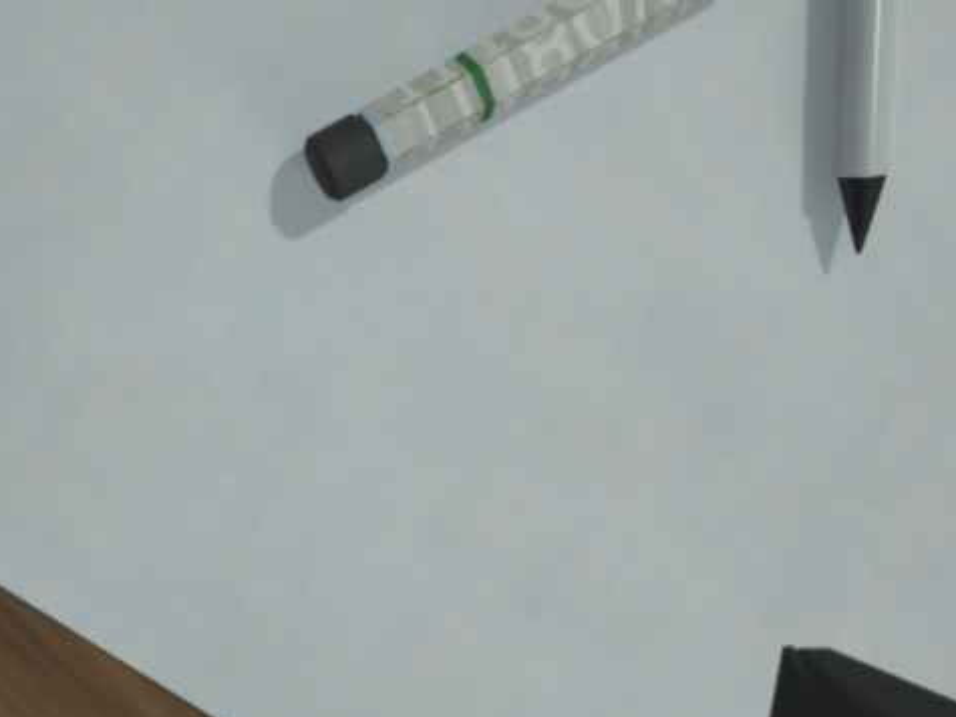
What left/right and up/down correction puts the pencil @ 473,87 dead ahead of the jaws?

It needs 0.7 inches right and 2.3 inches up.

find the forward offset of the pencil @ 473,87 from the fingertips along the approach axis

Roughly 2.4 inches ahead of the tips.

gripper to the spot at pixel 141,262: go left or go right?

That's left.

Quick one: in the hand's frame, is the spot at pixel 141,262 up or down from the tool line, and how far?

Jog 1.4 inches up.

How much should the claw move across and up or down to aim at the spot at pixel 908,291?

About 3.8 inches right and 0.8 inches up.

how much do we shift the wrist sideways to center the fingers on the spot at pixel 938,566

Roughly 4.4 inches right.

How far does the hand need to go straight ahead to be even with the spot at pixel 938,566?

3.2 inches from the fingertips.

